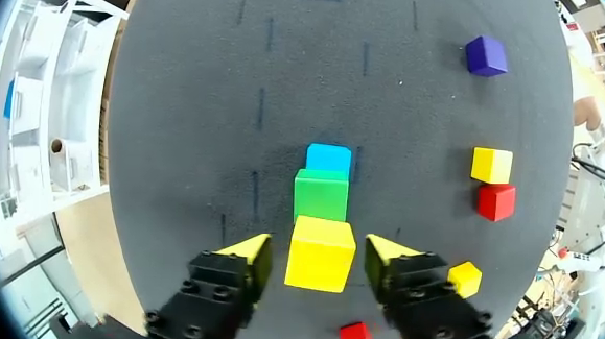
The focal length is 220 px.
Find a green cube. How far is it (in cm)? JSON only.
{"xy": [320, 191], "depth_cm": 12.3}
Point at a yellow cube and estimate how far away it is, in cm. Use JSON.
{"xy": [322, 249], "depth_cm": 9.6}
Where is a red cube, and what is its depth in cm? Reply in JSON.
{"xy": [496, 199], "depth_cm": 15.0}
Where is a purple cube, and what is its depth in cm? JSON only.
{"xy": [487, 61], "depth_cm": 13.6}
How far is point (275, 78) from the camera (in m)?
0.174
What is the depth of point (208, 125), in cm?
17.9
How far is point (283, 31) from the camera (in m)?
0.169
